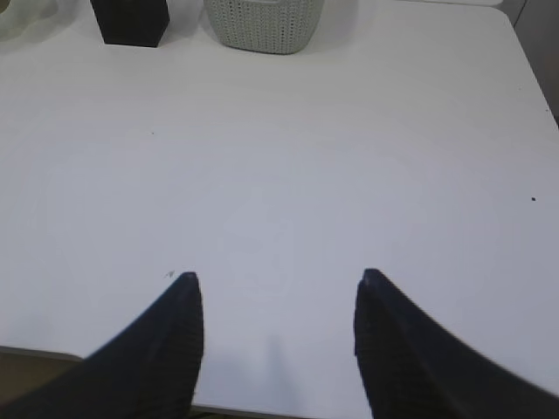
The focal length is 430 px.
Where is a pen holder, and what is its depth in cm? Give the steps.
Pixel: (272, 26)
Endpoints: (212, 27), (315, 27)
Apparent size = 315 - 212 = 103 px
True size ≈ 13.2 cm
Distance = focal length * true size / apparent size = 430 * 13.2 / 103 = 55.1 cm
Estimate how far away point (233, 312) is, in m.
0.343
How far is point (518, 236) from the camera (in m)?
0.392
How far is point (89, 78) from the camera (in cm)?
52.7
